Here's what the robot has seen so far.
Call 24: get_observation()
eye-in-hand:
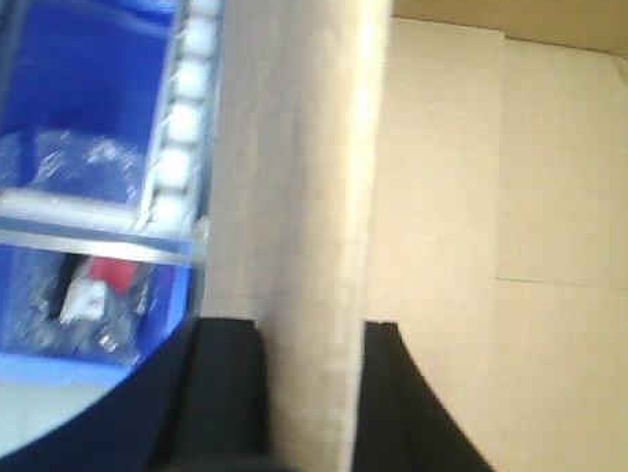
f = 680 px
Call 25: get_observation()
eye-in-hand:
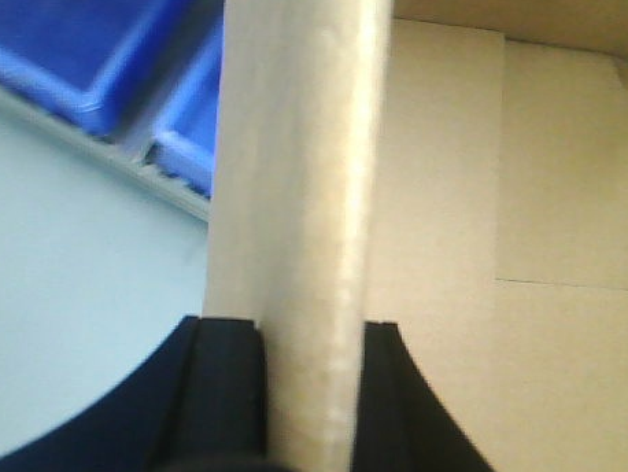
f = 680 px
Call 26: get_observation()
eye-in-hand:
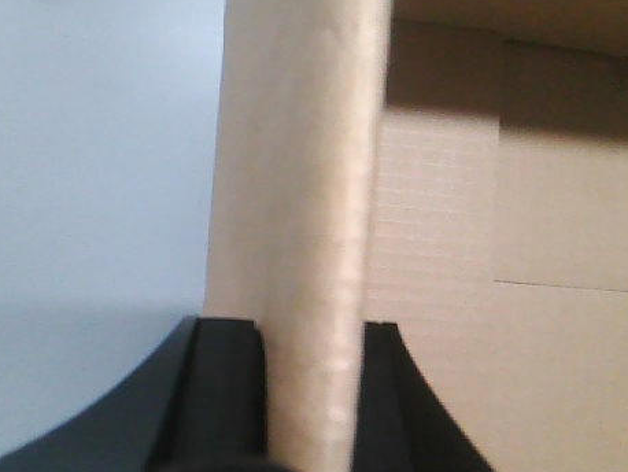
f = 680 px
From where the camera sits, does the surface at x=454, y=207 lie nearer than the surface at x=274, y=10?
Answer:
no
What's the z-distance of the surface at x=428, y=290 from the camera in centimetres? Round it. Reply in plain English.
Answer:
Depth: 33 cm.
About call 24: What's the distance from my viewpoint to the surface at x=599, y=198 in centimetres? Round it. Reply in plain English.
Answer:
The surface at x=599, y=198 sits about 37 cm away.
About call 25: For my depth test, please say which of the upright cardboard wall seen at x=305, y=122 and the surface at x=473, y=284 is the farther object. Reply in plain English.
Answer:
That's the surface at x=473, y=284.
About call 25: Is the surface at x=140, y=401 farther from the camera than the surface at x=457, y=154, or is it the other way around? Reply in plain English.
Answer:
It would be the surface at x=457, y=154.
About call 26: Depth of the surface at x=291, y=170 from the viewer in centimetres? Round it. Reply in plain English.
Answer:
Depth: 10 cm.
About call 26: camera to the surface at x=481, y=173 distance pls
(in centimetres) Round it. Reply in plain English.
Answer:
Its depth is about 34 cm.
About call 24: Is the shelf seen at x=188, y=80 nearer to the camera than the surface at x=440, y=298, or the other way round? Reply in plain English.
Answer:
I'd say the surface at x=440, y=298.
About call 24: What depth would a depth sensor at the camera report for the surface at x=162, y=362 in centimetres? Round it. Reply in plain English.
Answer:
Roughly 10 cm from the viewpoint.
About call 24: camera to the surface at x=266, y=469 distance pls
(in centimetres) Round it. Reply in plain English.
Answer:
Close to 9 cm.
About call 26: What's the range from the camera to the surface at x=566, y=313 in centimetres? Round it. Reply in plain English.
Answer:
It's about 35 cm away.
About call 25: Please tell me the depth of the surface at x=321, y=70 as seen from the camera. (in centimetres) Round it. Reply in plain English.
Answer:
The surface at x=321, y=70 sits about 10 cm away.
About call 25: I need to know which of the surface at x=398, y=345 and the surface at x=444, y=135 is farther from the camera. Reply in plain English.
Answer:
That would be the surface at x=444, y=135.
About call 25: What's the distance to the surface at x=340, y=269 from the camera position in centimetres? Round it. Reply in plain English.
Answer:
Somewhere near 9 cm.
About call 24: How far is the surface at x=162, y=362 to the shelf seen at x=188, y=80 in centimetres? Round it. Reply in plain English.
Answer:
40 cm or so.
